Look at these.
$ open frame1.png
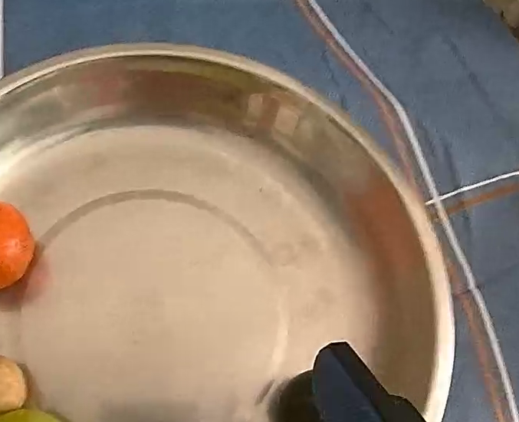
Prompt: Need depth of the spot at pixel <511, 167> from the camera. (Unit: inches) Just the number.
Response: 10.0

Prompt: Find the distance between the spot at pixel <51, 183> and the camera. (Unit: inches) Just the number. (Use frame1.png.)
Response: 7.5

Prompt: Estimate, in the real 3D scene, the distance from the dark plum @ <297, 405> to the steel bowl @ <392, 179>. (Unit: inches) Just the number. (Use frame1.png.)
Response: 3.8

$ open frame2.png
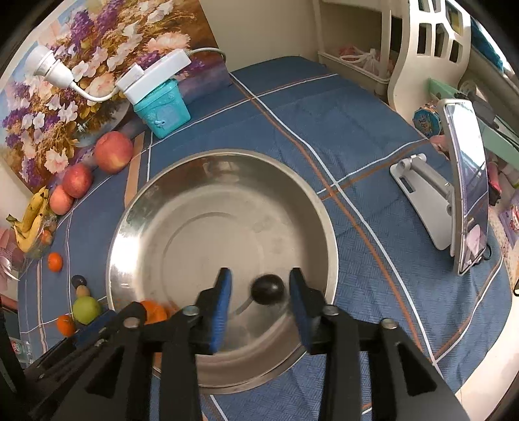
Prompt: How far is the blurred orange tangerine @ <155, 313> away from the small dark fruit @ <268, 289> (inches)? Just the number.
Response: 4.1

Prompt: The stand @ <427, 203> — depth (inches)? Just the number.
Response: 6.1

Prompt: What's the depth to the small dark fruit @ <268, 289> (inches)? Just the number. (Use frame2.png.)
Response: 5.5

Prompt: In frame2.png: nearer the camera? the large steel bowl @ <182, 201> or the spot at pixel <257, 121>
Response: large steel bowl @ <182, 201>

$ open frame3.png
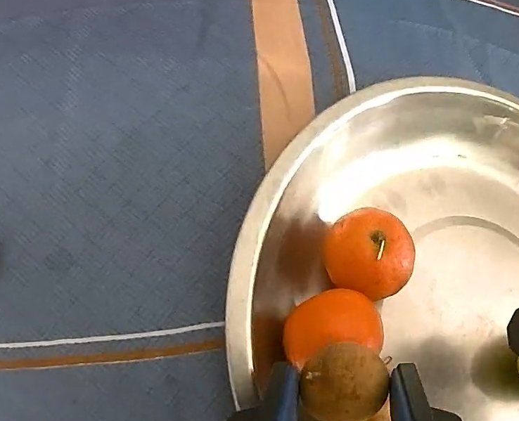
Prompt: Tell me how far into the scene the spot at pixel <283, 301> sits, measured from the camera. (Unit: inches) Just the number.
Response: 6.1

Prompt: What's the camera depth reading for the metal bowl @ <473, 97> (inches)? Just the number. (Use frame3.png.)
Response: 7.2

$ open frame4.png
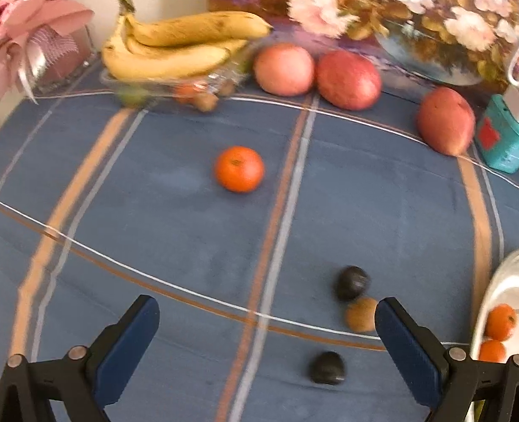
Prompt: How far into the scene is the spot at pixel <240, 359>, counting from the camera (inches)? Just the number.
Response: 6.3

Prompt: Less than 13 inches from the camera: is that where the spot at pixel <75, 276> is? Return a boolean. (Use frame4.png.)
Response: True

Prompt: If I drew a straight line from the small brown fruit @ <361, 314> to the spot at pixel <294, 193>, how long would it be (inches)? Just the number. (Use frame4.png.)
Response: 4.5

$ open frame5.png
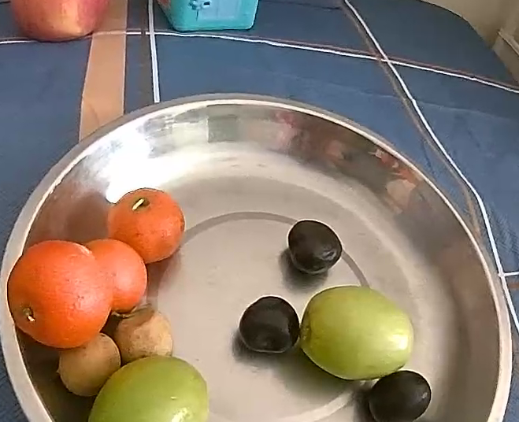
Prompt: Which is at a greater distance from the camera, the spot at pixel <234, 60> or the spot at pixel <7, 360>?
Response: spot at pixel <234, 60>

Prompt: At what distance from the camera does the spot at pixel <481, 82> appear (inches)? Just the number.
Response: 16.9

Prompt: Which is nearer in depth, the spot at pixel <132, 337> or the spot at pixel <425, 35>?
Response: spot at pixel <132, 337>

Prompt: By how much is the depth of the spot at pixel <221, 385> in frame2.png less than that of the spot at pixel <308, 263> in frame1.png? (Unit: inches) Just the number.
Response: 3.7

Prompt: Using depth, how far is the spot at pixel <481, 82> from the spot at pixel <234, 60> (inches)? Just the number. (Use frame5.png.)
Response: 9.9

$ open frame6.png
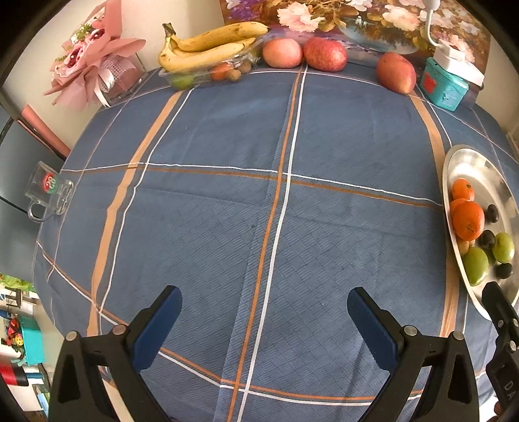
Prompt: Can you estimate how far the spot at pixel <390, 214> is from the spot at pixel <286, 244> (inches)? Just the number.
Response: 4.3

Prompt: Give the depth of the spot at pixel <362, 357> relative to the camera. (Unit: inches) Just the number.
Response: 5.2

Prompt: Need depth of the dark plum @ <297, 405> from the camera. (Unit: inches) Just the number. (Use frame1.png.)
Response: 6.3

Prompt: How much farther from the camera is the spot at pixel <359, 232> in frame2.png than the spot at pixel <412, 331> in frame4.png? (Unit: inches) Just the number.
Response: 3.6

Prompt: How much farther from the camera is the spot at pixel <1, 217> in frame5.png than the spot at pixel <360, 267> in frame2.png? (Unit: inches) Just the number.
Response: 2.7

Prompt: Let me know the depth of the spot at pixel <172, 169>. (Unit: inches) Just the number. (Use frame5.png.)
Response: 10.0

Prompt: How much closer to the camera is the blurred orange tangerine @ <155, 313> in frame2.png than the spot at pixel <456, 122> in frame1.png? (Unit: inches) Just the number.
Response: 4.3

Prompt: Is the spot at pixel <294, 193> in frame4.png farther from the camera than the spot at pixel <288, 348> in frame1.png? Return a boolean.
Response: True

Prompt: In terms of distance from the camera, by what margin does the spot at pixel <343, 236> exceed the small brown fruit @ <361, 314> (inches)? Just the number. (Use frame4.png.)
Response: 1.8

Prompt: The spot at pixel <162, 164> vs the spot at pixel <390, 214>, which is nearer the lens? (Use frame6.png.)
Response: spot at pixel <390, 214>

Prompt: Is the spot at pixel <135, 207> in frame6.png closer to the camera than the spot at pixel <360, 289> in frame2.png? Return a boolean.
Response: False

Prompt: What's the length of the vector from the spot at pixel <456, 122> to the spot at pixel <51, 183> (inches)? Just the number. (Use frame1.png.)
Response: 8.8

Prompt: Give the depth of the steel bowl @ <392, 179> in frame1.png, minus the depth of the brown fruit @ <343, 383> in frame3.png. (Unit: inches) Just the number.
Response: 3.4

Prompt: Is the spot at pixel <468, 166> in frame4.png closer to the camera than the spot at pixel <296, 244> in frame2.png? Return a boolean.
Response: False

